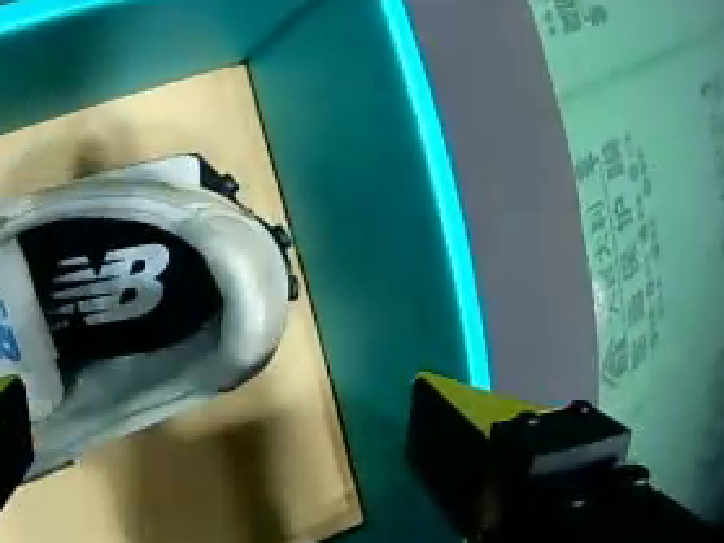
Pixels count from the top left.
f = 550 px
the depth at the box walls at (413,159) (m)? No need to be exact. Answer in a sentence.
It's 0.16 m away.
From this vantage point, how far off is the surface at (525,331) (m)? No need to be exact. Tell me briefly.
Around 0.39 m.
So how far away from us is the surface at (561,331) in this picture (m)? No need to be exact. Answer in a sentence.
I'd say 0.41 m.
